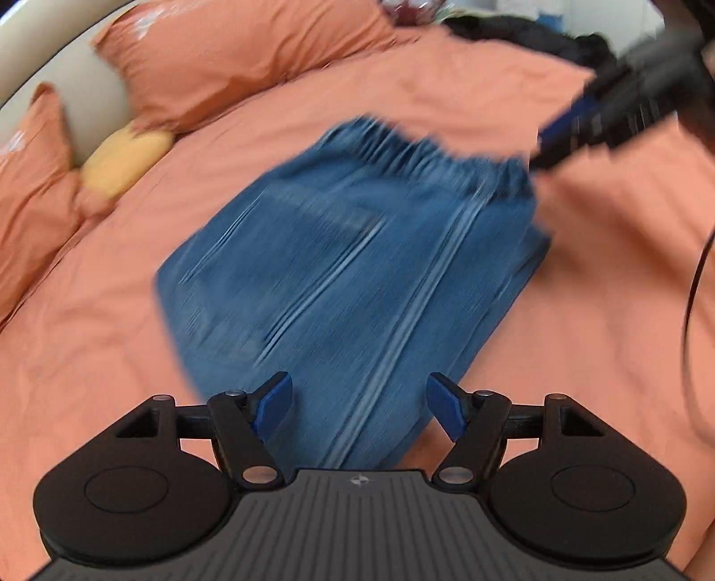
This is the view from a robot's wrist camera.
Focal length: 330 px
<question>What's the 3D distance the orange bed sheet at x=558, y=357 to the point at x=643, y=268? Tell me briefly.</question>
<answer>My estimate is 13.7 cm.</answer>
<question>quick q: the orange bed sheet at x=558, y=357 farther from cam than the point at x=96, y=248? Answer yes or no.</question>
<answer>no</answer>
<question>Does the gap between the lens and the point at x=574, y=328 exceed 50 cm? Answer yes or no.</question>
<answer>no</answer>
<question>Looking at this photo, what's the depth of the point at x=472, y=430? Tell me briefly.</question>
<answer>7.8 cm.</answer>
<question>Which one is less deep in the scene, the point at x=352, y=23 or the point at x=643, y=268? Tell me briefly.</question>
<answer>The point at x=643, y=268, I think.</answer>
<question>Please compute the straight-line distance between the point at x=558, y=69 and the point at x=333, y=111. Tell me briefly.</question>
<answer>That's roughly 47.1 cm.</answer>
